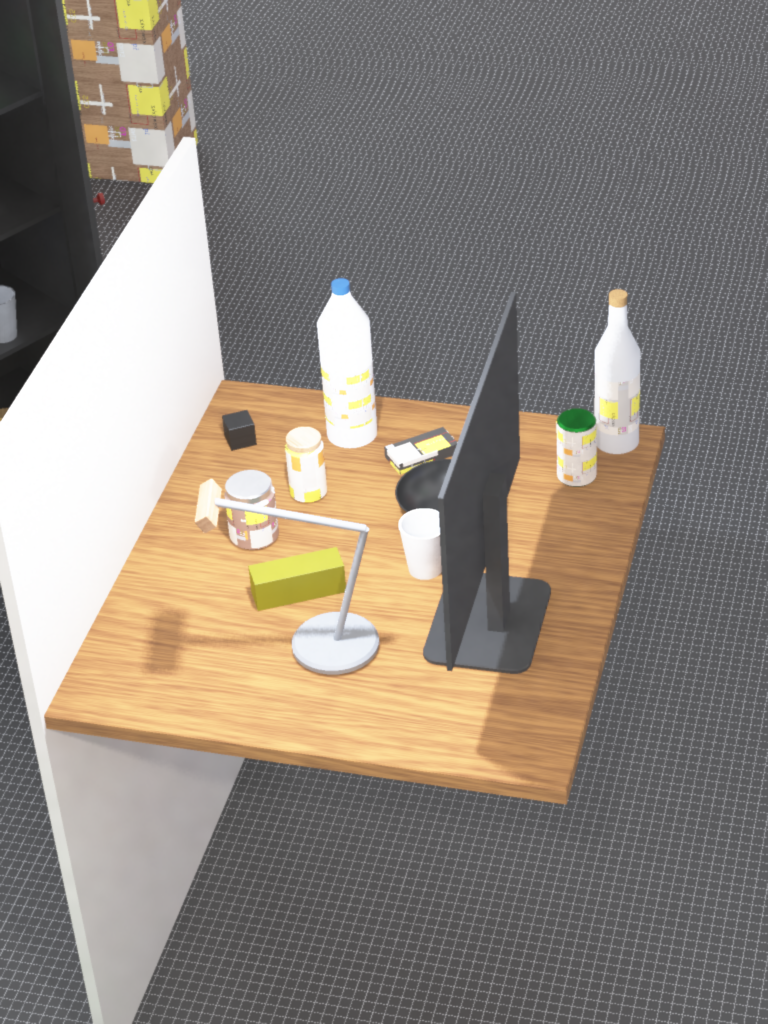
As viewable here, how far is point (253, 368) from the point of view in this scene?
5.677m

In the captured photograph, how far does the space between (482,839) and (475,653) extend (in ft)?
3.101

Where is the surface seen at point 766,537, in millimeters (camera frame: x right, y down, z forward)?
(842, 56, 5058)

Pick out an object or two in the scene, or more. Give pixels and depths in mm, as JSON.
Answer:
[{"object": "cup", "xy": [421, 543], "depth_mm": 3649}, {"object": "jar", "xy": [248, 524], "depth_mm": 3752}]

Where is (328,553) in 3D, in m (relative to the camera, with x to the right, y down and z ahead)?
(-0.089, 0.067, 3.686)

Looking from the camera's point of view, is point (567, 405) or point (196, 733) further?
point (567, 405)

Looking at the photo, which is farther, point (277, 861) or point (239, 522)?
point (277, 861)

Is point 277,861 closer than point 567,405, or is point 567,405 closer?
point 277,861

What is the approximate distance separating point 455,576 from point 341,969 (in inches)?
45.87

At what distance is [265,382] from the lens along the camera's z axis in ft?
18.463

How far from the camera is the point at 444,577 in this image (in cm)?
322.9

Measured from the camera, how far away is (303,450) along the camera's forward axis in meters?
3.810

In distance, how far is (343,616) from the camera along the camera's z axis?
354.6cm

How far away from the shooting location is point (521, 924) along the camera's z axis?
422.9 cm

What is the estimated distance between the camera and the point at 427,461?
3.942 meters

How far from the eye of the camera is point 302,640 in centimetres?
358.4

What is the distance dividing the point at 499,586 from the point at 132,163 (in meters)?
3.177

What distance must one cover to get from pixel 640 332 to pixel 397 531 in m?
2.049
